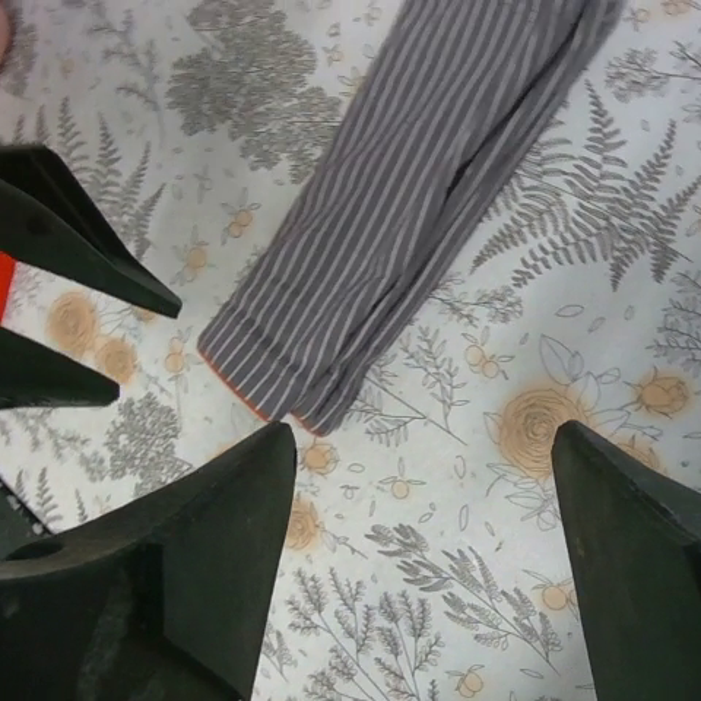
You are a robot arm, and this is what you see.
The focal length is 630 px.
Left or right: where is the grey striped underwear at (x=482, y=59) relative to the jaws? That's right.
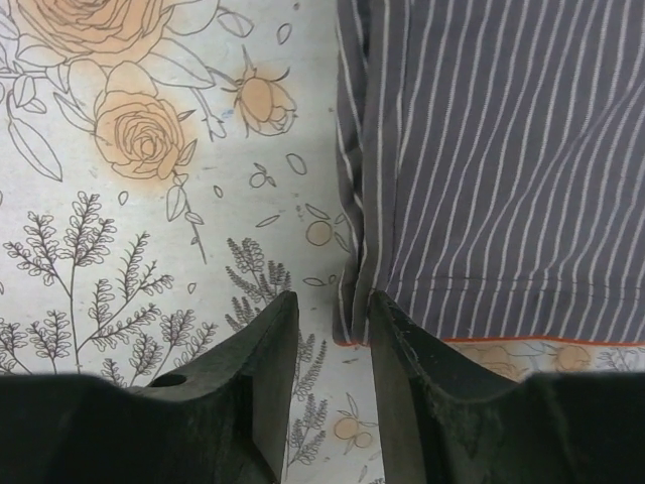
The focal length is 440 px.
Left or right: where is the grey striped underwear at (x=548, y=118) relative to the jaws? That's right.
